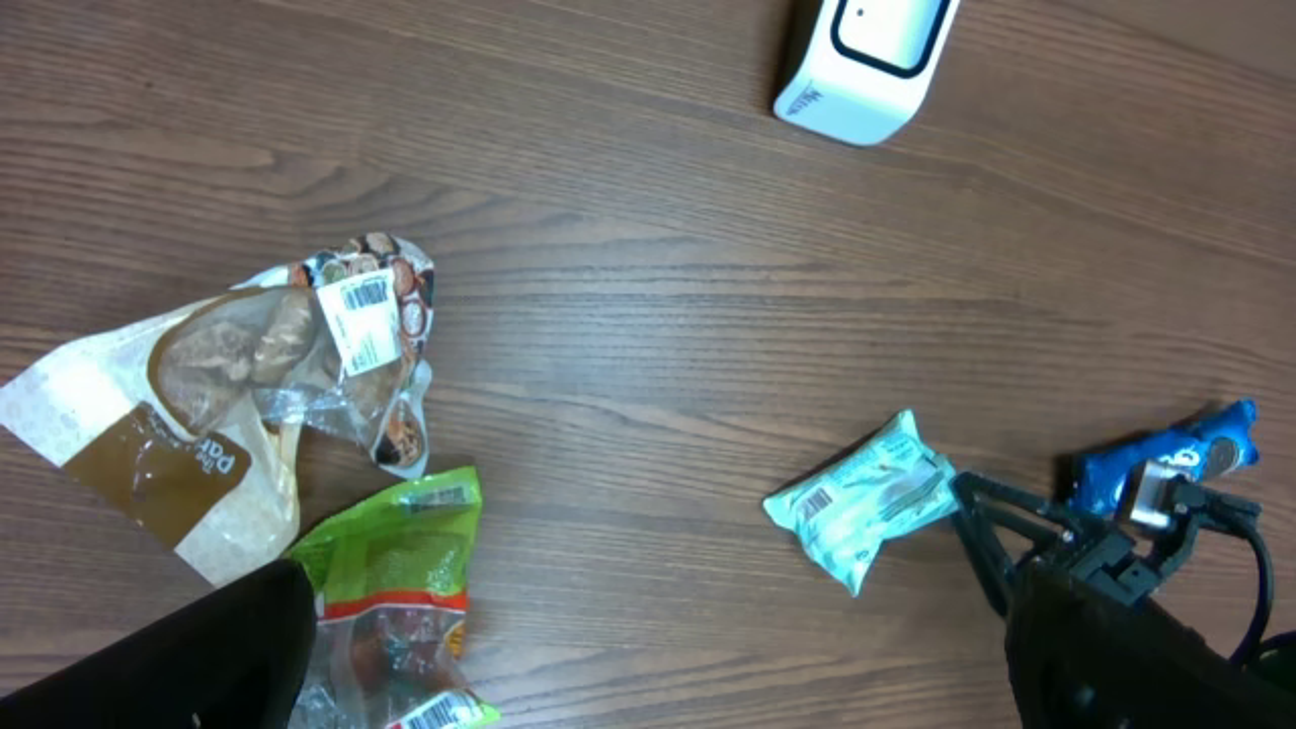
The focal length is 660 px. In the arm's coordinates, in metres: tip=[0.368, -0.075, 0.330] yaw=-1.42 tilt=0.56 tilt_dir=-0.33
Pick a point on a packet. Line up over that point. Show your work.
Packet: pixel (879, 495)
Where the gripper would land: (500, 436)
Gap right in the image ≈ 0.260 m
Gap up in the image ≈ -0.044 m
Image right, in the arm's axes = (cos(yaw), sin(yaw)) = (cos(-1.42), sin(-1.42)) = (0.150, -0.989)
Image up, in the arm's axes = (-sin(yaw), cos(yaw)) = (0.989, 0.150)
Move = gap right × image right + gap up × image up = 0.260 × (0.150, -0.989) + (-0.044) × (0.989, 0.150) = (-0.005, -0.264) m
Goal = tip + move = (0.368, -0.075) + (-0.005, -0.264) = (0.363, -0.339) m
Distance to move = √((-0.005)² + (-0.264)²) = 0.264 m
Already lined up (within 0.02 m)? 0.264 ≥ 0.02, so no
